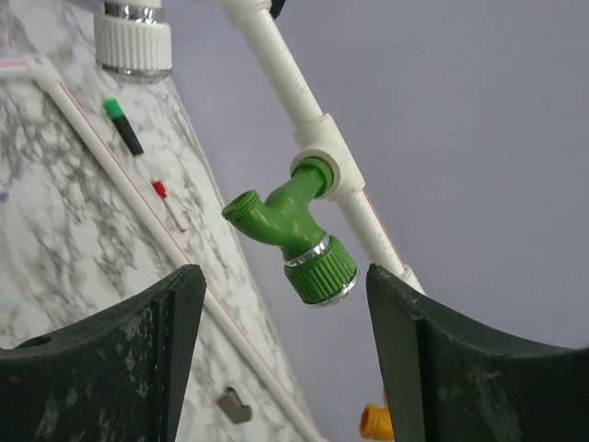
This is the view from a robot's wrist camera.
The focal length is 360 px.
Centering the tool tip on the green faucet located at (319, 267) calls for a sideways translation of 0.7 inches to the right.
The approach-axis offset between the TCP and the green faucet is 1.1 inches.
